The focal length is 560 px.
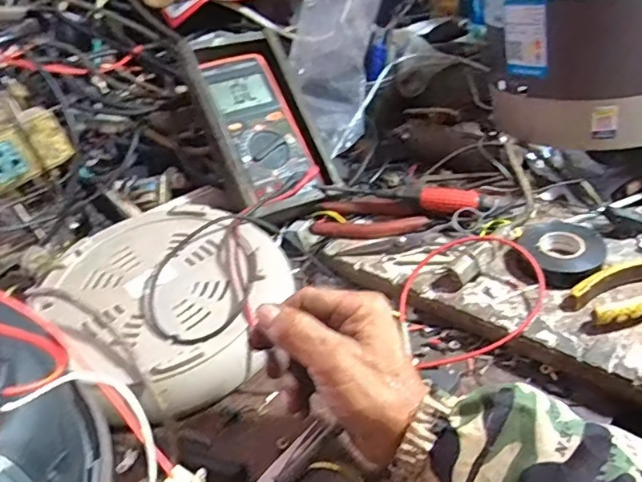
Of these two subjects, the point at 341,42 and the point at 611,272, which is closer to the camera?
the point at 611,272

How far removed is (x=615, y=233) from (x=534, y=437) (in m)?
0.293

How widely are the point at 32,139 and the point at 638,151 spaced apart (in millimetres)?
583

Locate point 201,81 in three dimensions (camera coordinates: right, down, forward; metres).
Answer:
(-0.121, -0.163, 0.594)

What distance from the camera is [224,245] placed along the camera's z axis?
521mm

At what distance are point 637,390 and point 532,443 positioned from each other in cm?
14.5

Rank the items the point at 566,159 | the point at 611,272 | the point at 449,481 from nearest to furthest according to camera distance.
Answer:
the point at 449,481 → the point at 611,272 → the point at 566,159

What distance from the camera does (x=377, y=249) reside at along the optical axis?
20.78 inches

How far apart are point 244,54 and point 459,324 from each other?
375mm

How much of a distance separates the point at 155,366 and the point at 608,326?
0.343 meters

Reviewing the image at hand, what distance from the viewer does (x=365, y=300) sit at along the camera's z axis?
0.344 metres

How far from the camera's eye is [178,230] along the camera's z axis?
0.550 meters

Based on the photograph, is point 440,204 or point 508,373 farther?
point 440,204

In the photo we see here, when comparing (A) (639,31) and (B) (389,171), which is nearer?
(A) (639,31)

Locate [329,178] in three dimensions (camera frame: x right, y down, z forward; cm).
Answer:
(0.9, -6.6, 59.9)

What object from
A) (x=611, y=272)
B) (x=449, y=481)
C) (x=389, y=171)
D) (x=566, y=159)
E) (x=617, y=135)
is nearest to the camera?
(x=449, y=481)

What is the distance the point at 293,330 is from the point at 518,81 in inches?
14.24

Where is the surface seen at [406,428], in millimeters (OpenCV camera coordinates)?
(48, 104, 306)

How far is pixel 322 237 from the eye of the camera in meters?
0.583

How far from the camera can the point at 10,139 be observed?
21.95 inches

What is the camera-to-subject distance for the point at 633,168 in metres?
0.540

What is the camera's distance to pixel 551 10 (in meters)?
0.500

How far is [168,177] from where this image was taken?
0.641 metres
